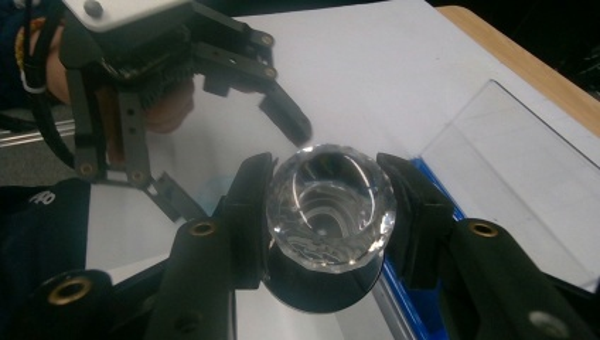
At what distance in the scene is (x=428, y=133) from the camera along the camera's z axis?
1.041 ft

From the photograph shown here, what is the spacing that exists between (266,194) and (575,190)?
0.752 ft

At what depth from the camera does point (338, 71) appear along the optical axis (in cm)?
37.4

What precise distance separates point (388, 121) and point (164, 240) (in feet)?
0.790

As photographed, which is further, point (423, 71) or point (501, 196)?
point (423, 71)

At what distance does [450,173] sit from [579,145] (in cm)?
16.3

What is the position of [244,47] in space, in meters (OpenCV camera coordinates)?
(-0.034, -0.075, 0.187)

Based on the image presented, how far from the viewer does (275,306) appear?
20.5 cm

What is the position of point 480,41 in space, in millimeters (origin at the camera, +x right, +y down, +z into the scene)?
(279, -197, 470)

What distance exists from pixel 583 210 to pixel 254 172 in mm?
255

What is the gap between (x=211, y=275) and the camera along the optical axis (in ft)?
0.191

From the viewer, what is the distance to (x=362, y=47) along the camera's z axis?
0.410 meters

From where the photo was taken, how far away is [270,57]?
194 mm

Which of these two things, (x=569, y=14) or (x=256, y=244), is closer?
(x=256, y=244)

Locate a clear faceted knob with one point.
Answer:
(329, 206)

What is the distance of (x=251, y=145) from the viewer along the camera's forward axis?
0.293 m

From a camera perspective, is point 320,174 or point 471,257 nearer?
point 471,257

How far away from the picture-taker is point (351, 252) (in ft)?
0.261
